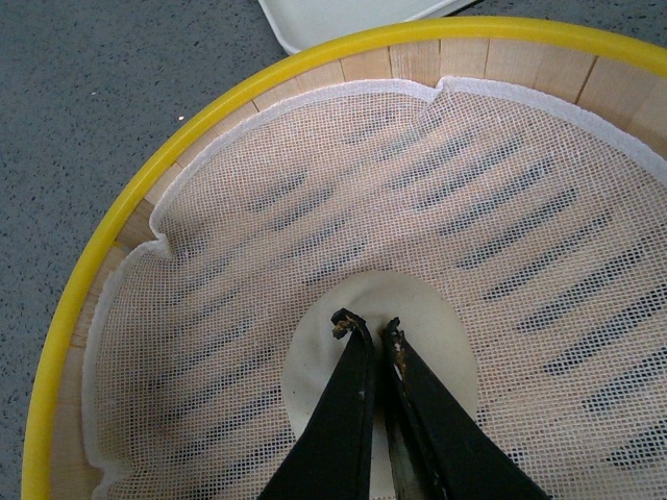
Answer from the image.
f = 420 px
Q: Which one is closer up, the surface at (x=425, y=105) or the surface at (x=559, y=67)?
1) the surface at (x=559, y=67)
2) the surface at (x=425, y=105)
A: 1)
Q: the depth at the surface at (x=303, y=75)?
1) 0.573m
2) 0.145m
3) 0.288m
A: 2)
Q: If I'm looking through this camera, how far away is the surface at (x=319, y=447)?
1) 0.063m
2) 0.012m
3) 0.036m
4) 0.021m
A: 1)
Q: How far does the camera sit from the surface at (x=207, y=272)?
1) 0.158m
2) 0.094m
A: 1)
Q: I'm checking: the surface at (x=392, y=218) further than 0.09m from the camera?
1) No
2) Yes
A: 2)
Q: From this vantage point, how far off is the surface at (x=486, y=53)?
1) 0.134m
2) 0.282m
3) 0.593m
A: 1)
Q: Next, the distance between the surface at (x=303, y=75) and the surface at (x=207, y=272).
1) 0.023m
2) 0.043m
3) 0.080m
4) 0.012m
A: 3)
